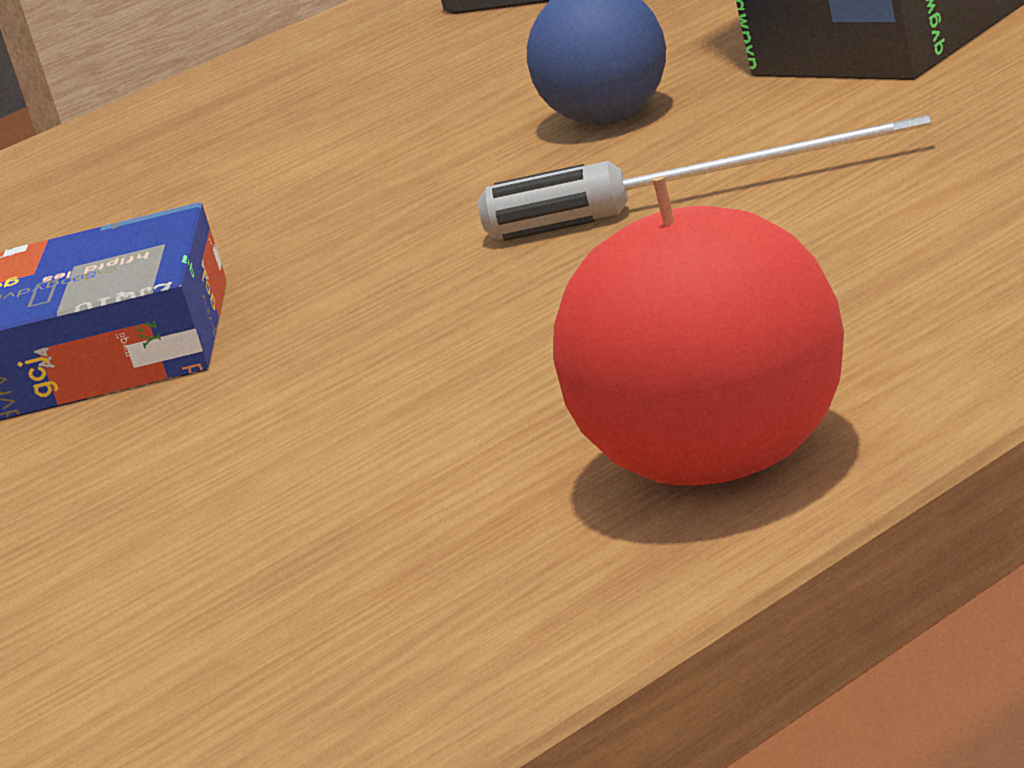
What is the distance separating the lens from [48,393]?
25.08 inches

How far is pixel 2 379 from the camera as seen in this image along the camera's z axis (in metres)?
0.635

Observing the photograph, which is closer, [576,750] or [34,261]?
[576,750]

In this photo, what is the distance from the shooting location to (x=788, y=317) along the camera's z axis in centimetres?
47.9

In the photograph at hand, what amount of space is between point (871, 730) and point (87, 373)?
137.8 cm

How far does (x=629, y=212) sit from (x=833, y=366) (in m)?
0.184

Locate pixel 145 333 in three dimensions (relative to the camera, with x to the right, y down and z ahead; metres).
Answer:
(-0.096, -0.013, 0.631)

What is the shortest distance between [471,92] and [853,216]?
21.7 cm

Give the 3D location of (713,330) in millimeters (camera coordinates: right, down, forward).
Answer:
(40, -11, 474)

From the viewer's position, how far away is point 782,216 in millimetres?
636

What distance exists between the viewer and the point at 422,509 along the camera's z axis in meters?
0.530

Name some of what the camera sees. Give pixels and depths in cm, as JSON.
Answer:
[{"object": "screwdriver", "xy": [609, 188], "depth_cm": 65.6}]

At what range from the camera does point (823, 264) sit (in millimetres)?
600

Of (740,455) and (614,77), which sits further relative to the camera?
(614,77)

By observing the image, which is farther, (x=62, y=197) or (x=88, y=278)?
(x=62, y=197)

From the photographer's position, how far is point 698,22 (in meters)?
0.816

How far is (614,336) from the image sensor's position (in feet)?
1.576
